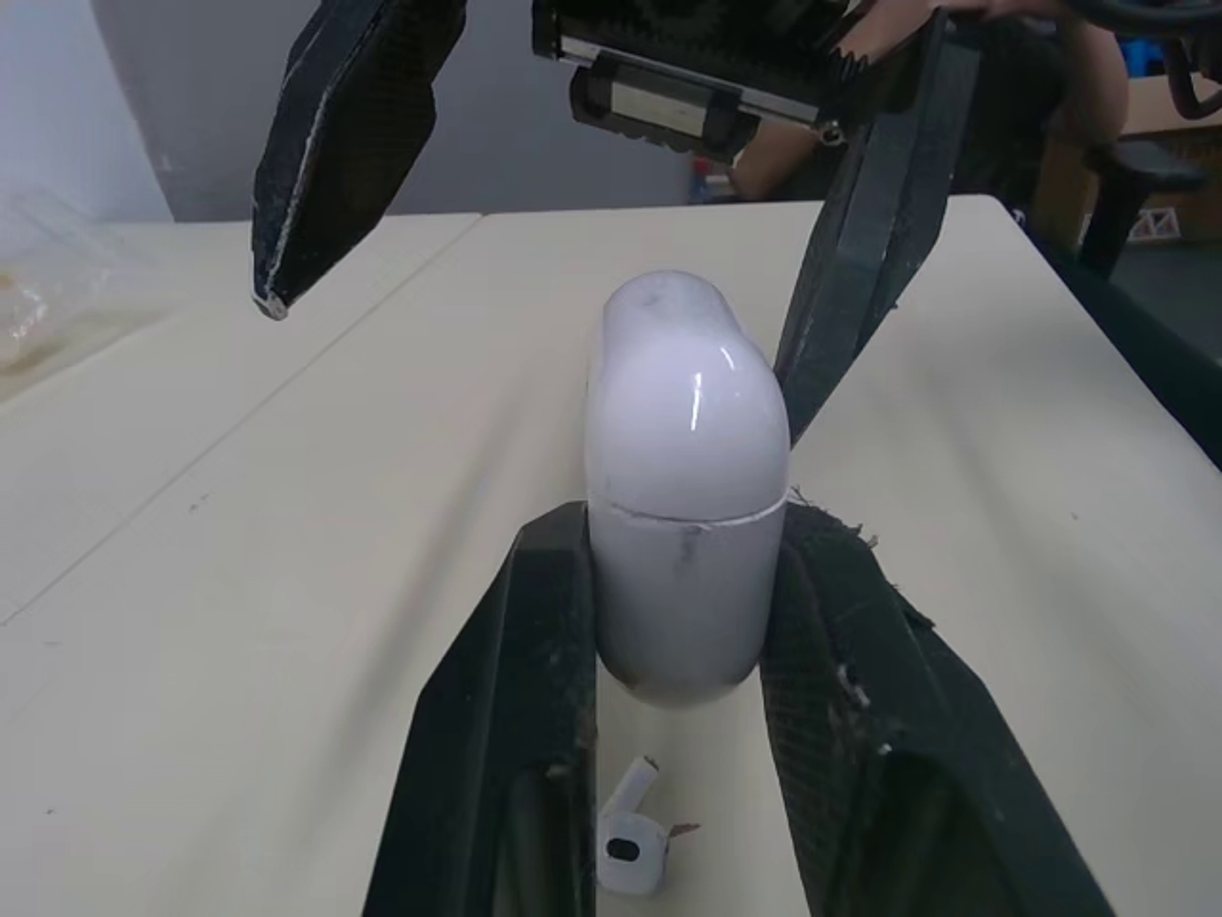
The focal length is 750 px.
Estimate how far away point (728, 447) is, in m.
0.070
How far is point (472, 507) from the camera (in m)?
0.286
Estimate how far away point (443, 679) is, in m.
0.065
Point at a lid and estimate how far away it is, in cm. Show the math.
Position in the image: (673, 373)
Edges: (590, 396), (779, 396)
Size in pixels = 779 - 590 = 189 px
Physical size ≈ 1.9 cm
Distance from the camera = focal length * physical size / size in pixels = 750 * 1.9 / 189 = 7.5 cm
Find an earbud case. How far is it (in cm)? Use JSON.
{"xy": [686, 518], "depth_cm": 7.1}
